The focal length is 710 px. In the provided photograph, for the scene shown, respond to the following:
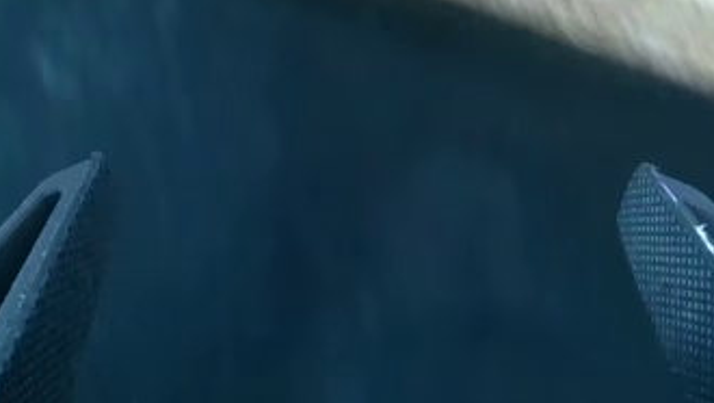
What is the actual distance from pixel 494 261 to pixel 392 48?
0.100m

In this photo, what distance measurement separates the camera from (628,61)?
0.994 ft

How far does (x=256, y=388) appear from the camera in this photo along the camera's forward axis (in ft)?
0.936

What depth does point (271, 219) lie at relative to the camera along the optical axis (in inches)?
11.66

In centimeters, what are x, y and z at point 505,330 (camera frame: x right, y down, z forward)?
(5.9, 5.2, 28.7)

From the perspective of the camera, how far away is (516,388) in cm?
28.3

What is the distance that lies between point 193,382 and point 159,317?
0.031 m

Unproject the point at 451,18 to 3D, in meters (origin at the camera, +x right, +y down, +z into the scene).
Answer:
(0.040, -0.079, 0.308)

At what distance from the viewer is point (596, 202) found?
0.294m

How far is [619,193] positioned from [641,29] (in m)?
0.065

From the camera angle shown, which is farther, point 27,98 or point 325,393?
point 27,98

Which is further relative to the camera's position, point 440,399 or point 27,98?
point 27,98

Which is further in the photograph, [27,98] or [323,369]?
[27,98]

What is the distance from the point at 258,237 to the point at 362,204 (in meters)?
0.046

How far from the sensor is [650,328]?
28.6 centimetres

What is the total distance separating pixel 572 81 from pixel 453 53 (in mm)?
51

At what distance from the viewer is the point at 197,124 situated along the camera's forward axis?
0.996ft

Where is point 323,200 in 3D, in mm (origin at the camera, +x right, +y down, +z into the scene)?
(-15, 0, 297)

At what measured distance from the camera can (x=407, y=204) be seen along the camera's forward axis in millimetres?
296

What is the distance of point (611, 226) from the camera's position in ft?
0.960
